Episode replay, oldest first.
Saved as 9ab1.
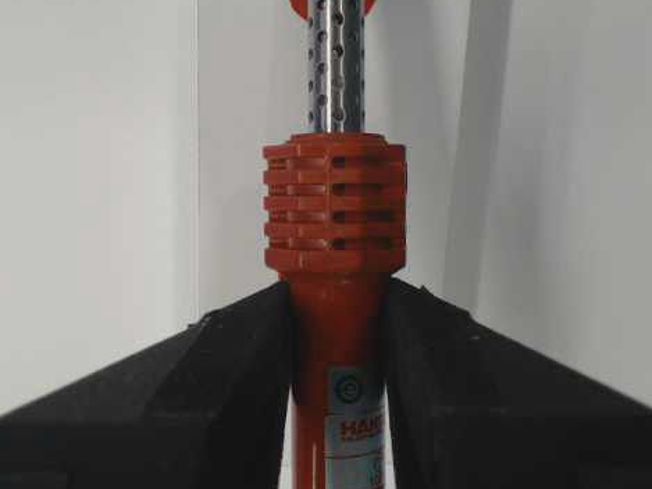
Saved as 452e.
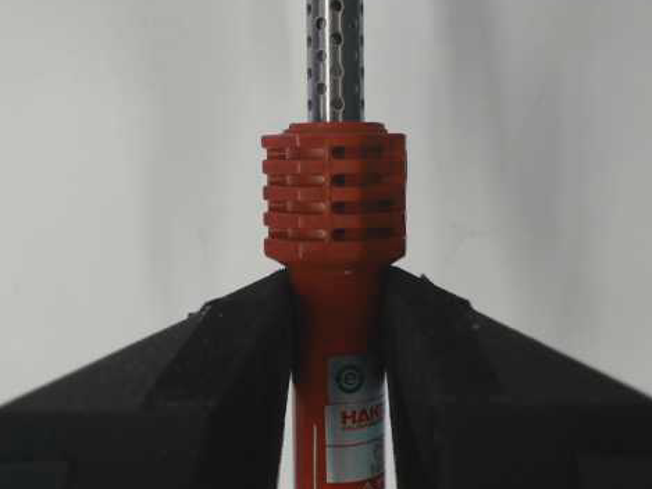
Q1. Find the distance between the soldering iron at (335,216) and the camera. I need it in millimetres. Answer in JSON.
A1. {"estimate_mm": 146}

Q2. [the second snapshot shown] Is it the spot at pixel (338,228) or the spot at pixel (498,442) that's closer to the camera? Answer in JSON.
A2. {"estimate": "spot at pixel (498,442)"}

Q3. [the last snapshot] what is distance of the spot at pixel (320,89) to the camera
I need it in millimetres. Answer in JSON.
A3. {"estimate_mm": 155}

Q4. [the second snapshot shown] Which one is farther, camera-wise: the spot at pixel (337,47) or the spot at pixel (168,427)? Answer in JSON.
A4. {"estimate": "spot at pixel (337,47)"}

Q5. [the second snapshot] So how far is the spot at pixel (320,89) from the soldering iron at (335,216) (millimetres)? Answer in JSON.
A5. {"estimate_mm": 23}

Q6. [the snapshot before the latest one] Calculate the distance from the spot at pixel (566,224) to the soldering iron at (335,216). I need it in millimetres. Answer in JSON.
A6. {"estimate_mm": 99}

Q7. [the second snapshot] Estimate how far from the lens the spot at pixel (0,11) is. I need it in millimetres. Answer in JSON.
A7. {"estimate_mm": 211}

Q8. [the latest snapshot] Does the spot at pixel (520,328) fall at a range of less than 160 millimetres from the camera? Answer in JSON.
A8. {"estimate": false}

